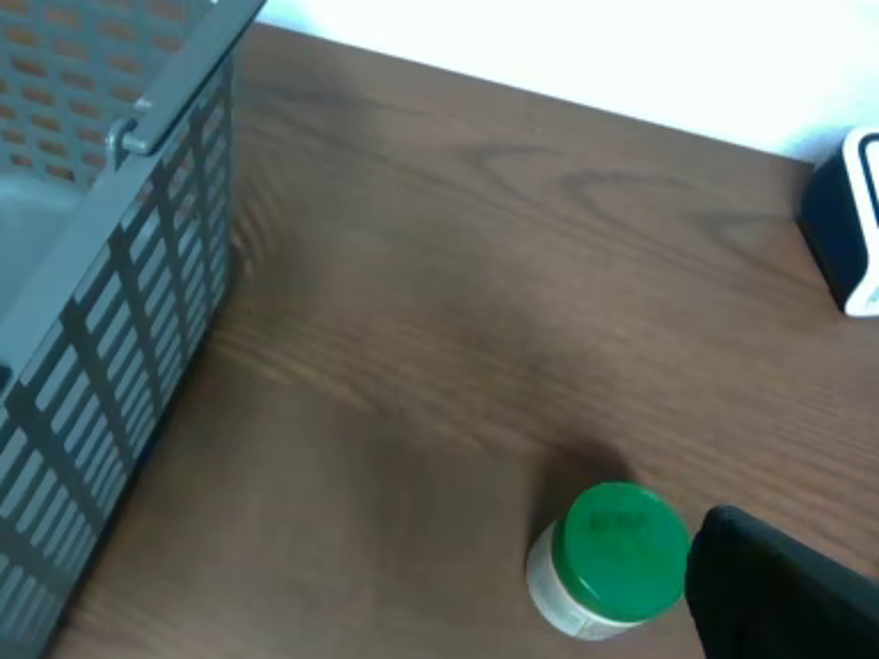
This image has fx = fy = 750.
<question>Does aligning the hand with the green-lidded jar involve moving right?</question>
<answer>Yes.</answer>
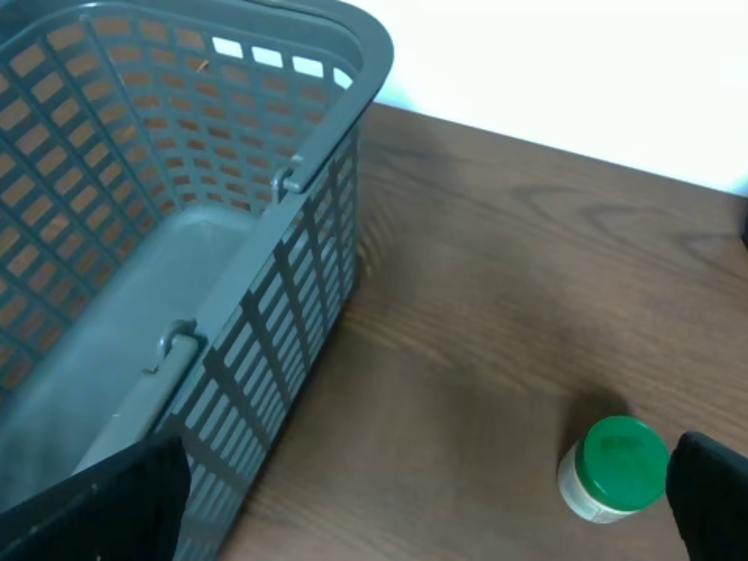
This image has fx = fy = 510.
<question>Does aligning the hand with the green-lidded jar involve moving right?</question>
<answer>Yes.</answer>
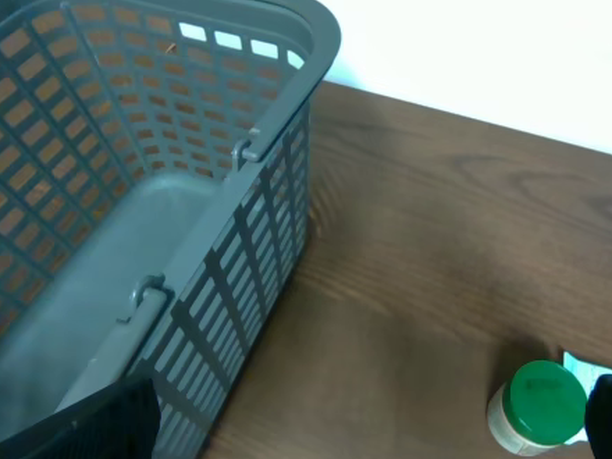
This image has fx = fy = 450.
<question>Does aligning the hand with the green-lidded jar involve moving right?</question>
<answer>Yes.</answer>
